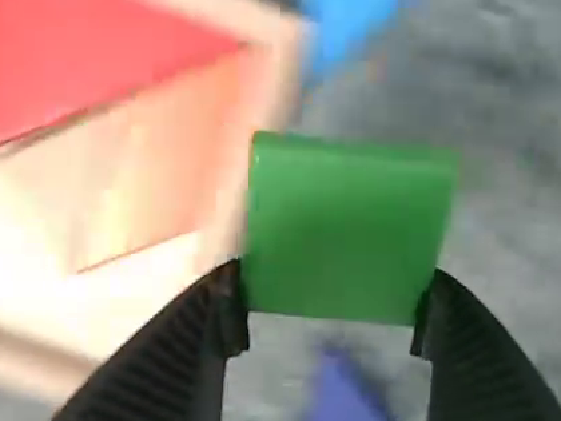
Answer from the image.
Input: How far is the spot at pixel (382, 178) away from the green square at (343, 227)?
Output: 12 millimeters
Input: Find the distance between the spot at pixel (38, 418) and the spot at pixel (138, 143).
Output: 91 millimeters
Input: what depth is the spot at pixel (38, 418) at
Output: 184 millimeters
